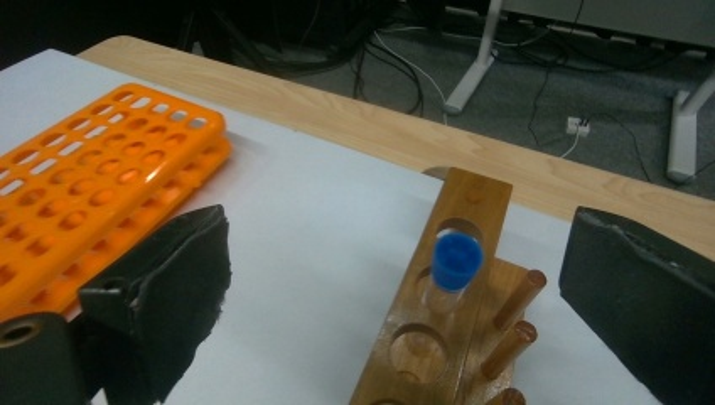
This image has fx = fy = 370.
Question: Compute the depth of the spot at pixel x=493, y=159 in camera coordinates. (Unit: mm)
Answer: 359 mm

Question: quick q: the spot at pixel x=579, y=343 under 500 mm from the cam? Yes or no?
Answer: yes

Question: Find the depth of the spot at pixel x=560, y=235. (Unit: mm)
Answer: 275 mm

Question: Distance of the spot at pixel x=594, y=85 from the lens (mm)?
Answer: 1476 mm

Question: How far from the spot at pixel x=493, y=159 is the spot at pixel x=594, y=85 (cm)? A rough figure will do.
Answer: 146 cm

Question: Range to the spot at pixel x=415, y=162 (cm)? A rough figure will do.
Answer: 36 cm

